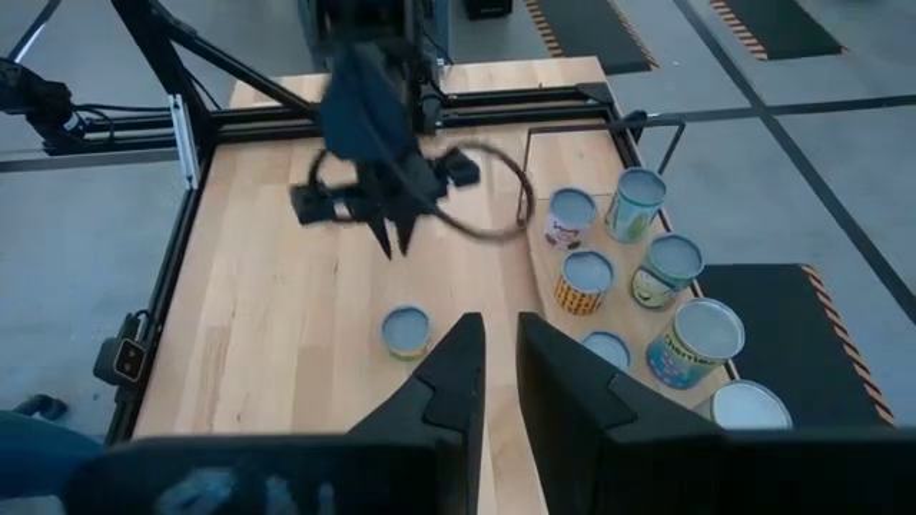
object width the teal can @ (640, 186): 5.8 cm
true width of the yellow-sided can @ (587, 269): 5.6 cm
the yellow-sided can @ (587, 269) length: 8.2 cm
